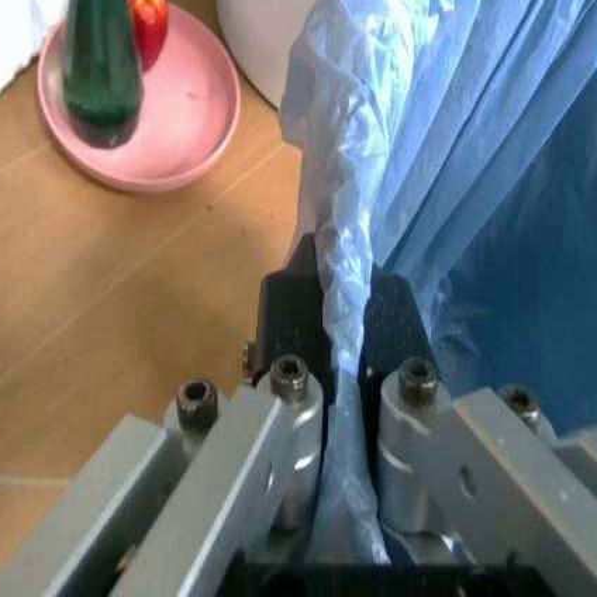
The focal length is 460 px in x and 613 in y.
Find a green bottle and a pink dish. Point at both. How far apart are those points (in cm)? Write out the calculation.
Green bottle: pixel (103, 76), depth ≈ 43.3 cm
Pink dish: pixel (178, 140), depth ≈ 51.9 cm
Difference across the image ≈ 5.8 cm
Depth difference = 51.9 - 43.3 = 8.6 cm
Straight-line distance = sqrt(difference across the image^2 + depth difference^2) = sqrt(5.8^2 + 8.6^2) = 10.4 cm
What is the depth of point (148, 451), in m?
0.079
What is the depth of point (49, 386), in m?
0.388
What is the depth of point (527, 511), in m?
0.065
